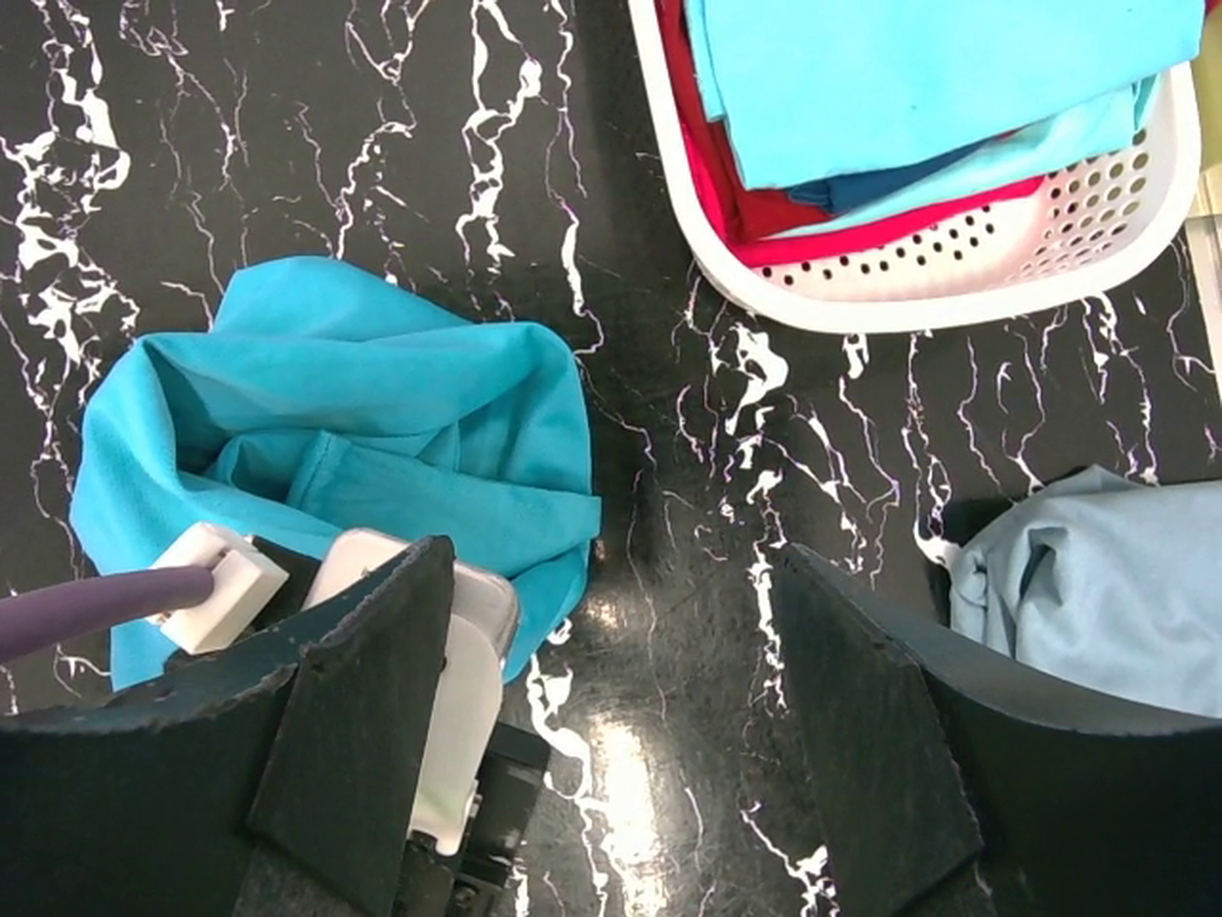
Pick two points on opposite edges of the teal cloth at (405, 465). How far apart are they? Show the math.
Physical size ≈ 20.4 cm
Opposite edges: (100, 386), (598, 515)
Size in the image = √((598 - 100)² + (515 - 386)²) = 514 px
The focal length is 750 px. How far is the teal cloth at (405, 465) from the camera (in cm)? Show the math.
Distance from the camera = focal length × physical size / size in the image = 750 × 20.4 / 514 = 29.8 cm
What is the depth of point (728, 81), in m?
0.317
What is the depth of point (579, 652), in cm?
37.9
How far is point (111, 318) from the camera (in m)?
0.368
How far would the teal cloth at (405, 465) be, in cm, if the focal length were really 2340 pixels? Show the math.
Distance from the camera = focal length × physical size / size in the image = 2340 × 20.4 / 514 = 92.9 cm
